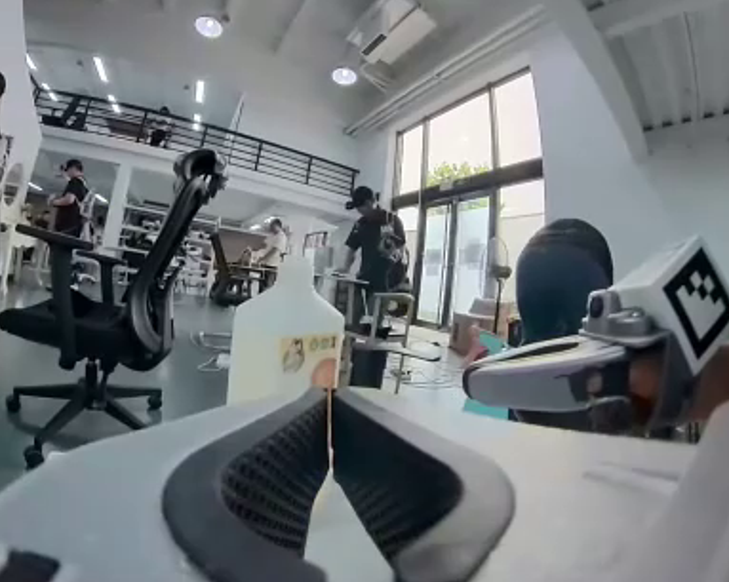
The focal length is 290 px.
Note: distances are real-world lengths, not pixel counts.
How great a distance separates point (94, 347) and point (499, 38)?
5.60 m

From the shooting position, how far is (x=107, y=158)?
3811 millimetres

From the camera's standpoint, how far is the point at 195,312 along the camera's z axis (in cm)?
348.3

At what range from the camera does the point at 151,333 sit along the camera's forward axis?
0.80m

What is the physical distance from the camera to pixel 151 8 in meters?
3.18

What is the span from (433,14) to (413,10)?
53.5cm

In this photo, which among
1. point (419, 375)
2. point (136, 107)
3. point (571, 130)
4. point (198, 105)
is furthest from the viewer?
point (198, 105)

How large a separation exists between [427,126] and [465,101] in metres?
1.06

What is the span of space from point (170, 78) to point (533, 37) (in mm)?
7073

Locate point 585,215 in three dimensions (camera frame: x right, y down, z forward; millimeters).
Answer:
(2642, -797, 2952)

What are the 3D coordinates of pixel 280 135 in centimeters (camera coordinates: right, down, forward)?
(-188.1, -354.9, 577.4)

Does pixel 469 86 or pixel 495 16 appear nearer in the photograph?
pixel 495 16

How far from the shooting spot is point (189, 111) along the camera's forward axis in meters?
4.92

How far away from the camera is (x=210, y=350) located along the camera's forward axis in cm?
213.0

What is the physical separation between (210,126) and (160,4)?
3079 millimetres

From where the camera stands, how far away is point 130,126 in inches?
163.72

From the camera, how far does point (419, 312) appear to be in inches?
219.67

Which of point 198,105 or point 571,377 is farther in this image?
point 198,105

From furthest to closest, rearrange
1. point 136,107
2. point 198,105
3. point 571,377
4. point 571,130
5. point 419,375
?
1. point 198,105
2. point 136,107
3. point 571,130
4. point 419,375
5. point 571,377

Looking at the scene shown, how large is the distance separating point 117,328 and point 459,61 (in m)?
5.68

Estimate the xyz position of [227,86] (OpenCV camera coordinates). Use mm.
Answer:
(-2980, -4509, 4914)

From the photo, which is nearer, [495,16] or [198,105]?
[495,16]

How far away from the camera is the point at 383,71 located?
5212 millimetres
